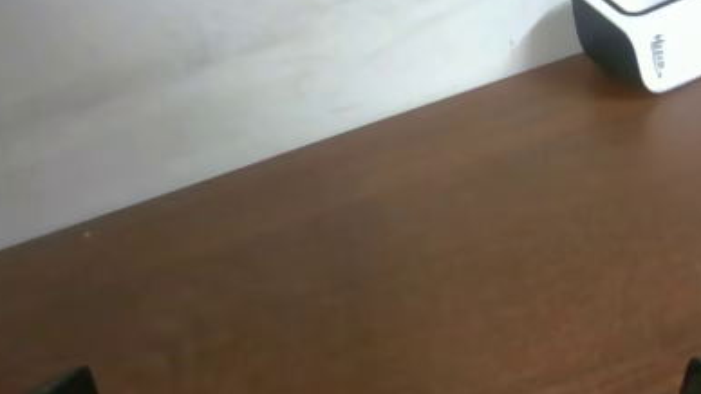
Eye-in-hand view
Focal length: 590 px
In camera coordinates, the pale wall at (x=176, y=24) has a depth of 58.2 cm.
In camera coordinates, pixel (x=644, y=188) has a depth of 38.2 cm.
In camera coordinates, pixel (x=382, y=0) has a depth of 56.9 cm.
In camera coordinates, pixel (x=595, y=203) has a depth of 38.9 cm.
